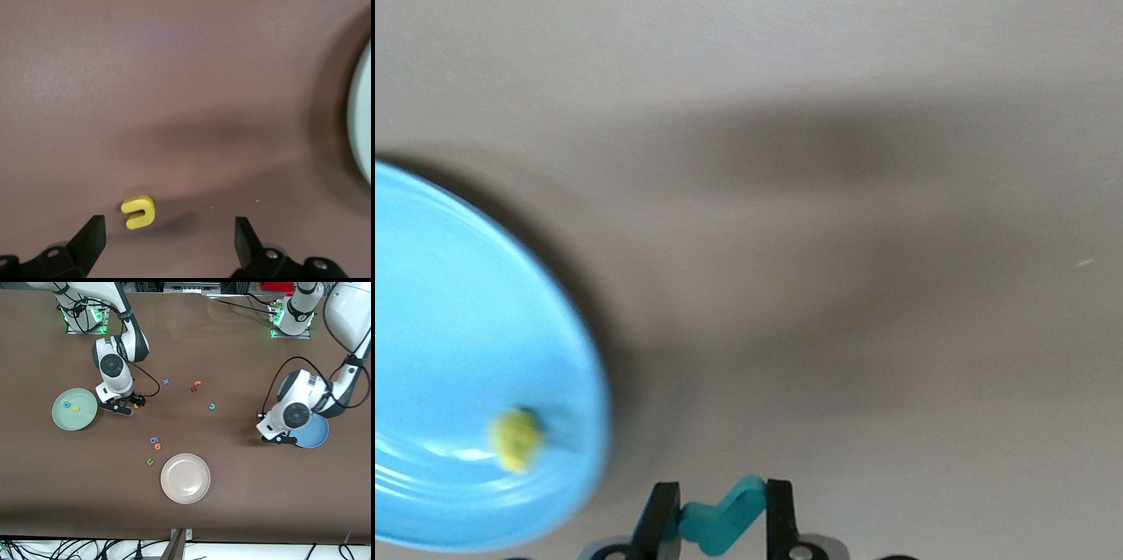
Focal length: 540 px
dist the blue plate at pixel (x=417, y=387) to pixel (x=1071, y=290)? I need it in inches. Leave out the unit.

11.4

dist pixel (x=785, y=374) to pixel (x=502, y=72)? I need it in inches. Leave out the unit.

6.4

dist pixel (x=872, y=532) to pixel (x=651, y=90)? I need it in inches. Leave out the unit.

9.1

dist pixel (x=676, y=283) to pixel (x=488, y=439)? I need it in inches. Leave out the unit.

5.0

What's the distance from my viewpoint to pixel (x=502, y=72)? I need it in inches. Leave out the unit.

7.8

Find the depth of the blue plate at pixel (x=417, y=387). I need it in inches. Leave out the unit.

9.9

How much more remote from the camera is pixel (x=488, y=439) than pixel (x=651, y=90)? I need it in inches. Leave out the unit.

2.5

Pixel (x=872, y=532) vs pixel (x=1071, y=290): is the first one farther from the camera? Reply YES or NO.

YES

